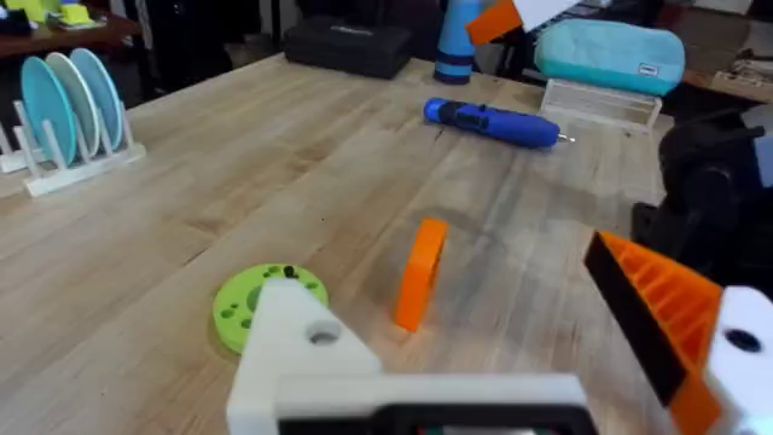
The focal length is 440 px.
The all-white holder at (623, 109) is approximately 56mm in width.
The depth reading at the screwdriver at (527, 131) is 641mm.
